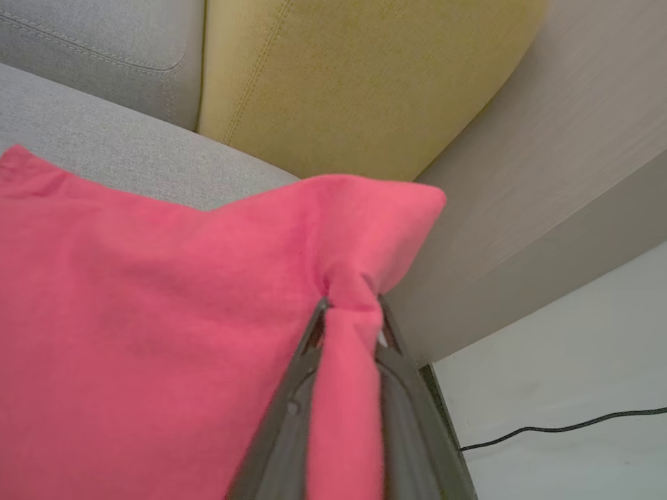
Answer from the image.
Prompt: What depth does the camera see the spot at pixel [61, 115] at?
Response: Around 25.4 cm.

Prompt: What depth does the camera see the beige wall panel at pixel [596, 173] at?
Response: Around 35.7 cm.

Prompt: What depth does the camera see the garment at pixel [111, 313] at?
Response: Around 13.5 cm.

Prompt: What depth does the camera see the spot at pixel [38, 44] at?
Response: Around 34.9 cm.

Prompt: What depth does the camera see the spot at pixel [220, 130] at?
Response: Around 44.5 cm.

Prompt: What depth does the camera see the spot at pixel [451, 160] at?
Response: Around 51.4 cm.

